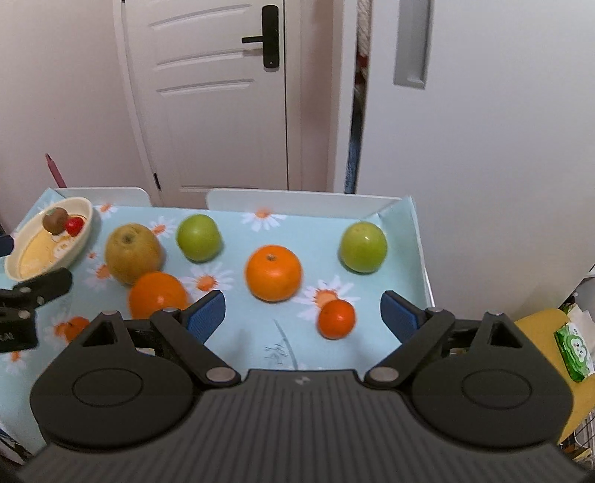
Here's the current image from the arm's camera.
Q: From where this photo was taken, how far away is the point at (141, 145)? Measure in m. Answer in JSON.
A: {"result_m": 1.262}
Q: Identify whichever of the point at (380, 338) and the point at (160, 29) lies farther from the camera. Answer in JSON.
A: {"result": "point at (160, 29)"}
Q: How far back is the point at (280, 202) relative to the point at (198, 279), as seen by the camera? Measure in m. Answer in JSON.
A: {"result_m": 0.072}
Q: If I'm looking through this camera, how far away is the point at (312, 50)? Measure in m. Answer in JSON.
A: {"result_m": 0.934}
